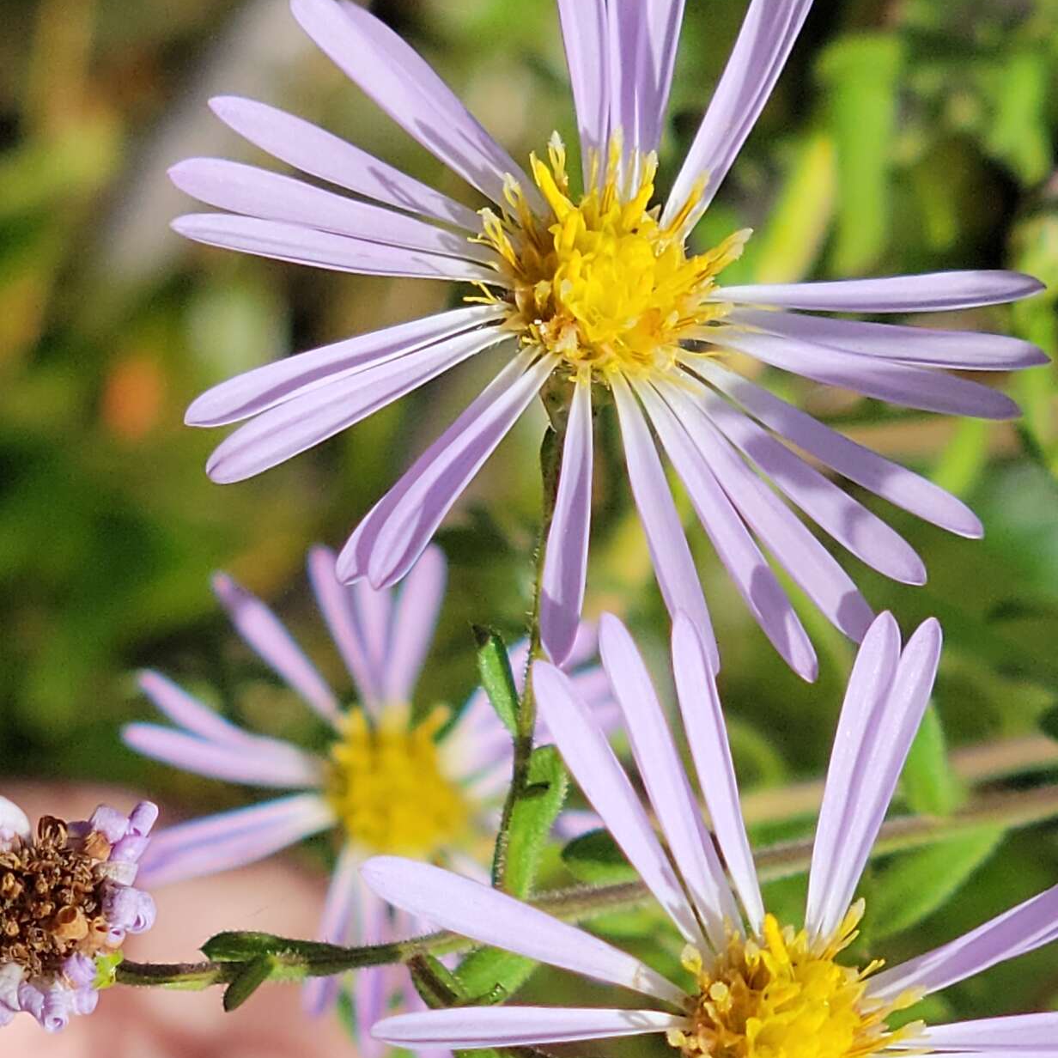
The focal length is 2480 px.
The distance from the camera to the green stem at column 533, row 643 is 3.8 inches.
The range from the camera to the purple aster flower at column 771, row 1044 is 4.2 inches.
The yellow disc floret at column 604, row 267 has a depth from the camera of 4.4 inches.
The camera is separated from the green leaf at column 533, row 819 by 3.9 inches.
